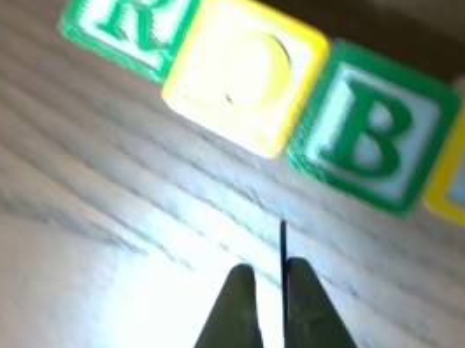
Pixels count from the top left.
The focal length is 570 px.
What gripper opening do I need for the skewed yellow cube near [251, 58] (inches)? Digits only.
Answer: 1.2
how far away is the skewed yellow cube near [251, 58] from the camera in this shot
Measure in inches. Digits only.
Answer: 5.0
